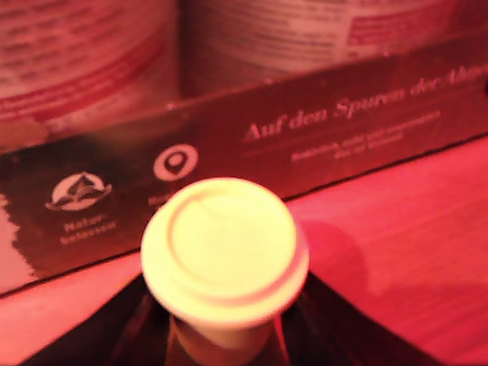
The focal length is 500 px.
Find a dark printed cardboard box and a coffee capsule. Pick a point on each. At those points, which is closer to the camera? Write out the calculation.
Dark printed cardboard box: pixel (210, 158), depth ≈ 14.1 cm
Coffee capsule: pixel (223, 261), depth ≈ 9.3 cm
Compare the depths: 9.3 < 14.1
Answer: coffee capsule
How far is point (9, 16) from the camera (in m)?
0.096
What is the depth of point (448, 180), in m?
0.182
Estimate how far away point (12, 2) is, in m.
0.094
